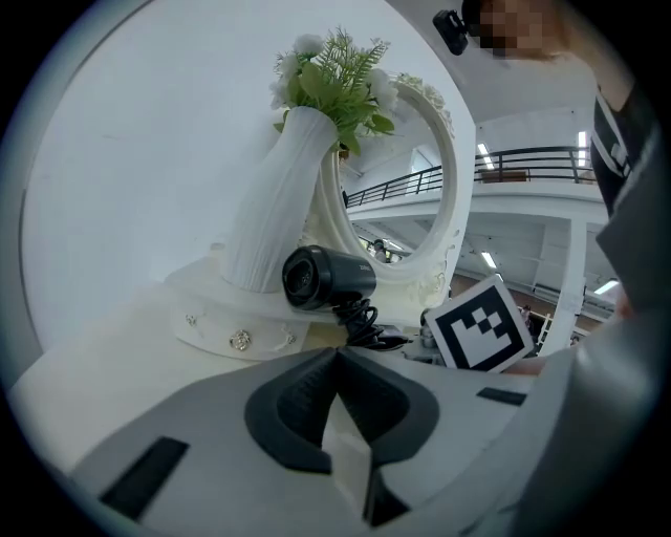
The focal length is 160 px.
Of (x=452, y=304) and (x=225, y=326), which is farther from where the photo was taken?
(x=225, y=326)

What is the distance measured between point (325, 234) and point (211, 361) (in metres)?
0.270

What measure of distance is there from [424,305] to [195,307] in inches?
23.15

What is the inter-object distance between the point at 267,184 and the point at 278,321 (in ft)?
0.519

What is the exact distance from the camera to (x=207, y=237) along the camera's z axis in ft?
0.746

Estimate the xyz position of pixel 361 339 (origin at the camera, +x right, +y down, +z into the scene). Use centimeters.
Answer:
(3.1, 8.6, 16.7)

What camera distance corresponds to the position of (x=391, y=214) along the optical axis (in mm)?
3689

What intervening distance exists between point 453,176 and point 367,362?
66.3 cm

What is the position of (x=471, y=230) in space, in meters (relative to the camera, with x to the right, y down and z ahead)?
(2.914, -0.710, 2.695)

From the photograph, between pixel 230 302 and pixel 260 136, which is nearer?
pixel 230 302

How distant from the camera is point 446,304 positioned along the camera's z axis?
0.323 feet

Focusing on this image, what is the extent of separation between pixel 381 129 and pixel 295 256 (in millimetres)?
205

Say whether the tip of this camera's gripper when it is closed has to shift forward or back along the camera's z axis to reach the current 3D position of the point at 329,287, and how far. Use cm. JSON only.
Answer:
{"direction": "forward", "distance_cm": 5.0}

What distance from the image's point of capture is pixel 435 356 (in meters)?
0.092

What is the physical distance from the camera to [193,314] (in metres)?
0.139

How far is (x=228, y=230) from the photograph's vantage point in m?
0.239

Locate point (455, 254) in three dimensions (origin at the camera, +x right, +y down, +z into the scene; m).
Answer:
(0.480, -0.037, 0.534)

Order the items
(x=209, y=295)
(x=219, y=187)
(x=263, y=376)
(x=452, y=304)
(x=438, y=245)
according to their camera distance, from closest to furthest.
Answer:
(x=263, y=376)
(x=452, y=304)
(x=209, y=295)
(x=219, y=187)
(x=438, y=245)

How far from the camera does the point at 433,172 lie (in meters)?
2.772

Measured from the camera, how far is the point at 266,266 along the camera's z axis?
0.570 feet

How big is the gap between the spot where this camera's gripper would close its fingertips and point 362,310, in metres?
0.076

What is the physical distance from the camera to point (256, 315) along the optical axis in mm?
159

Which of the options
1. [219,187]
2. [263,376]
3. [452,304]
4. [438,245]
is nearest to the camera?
[263,376]

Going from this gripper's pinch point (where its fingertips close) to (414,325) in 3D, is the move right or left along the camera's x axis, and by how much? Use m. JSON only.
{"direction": "right", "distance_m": 0.176}

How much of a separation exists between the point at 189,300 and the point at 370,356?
186 millimetres

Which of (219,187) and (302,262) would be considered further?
(219,187)

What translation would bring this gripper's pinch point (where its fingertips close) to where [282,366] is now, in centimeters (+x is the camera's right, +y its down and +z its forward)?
(-3.5, 0.2, -3.6)
